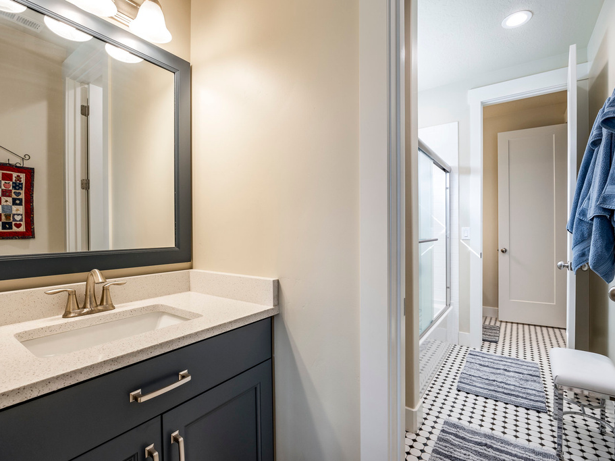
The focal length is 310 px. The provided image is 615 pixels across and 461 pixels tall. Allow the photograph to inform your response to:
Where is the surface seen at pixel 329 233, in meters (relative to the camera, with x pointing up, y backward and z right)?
(-0.01, -1.09, 0.08)

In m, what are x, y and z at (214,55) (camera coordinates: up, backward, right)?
(0.80, -1.41, -0.42)

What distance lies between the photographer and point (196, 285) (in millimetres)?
1458

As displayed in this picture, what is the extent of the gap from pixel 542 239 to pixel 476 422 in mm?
2439

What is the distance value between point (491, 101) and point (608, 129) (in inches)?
72.4

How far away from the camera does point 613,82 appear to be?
1.65 metres

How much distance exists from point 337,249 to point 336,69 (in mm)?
619

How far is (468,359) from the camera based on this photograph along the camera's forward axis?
2.49 meters

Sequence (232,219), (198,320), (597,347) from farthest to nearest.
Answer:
(597,347)
(232,219)
(198,320)

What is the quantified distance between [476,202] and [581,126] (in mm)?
861

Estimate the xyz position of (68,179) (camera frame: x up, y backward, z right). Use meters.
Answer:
(0.18, -1.11, -0.86)

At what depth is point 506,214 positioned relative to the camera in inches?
136

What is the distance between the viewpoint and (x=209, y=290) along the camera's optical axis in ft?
4.60

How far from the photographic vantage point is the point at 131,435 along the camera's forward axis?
75 cm

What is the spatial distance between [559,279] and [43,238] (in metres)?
4.12

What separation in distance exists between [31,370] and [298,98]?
108 centimetres

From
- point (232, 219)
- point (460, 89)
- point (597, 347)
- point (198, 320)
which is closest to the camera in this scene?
point (198, 320)

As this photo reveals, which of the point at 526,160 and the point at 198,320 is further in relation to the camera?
the point at 526,160

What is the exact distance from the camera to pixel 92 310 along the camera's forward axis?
1.09 m

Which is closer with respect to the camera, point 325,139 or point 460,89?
point 325,139

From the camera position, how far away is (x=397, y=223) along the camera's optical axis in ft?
3.33

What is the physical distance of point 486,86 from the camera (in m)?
2.79
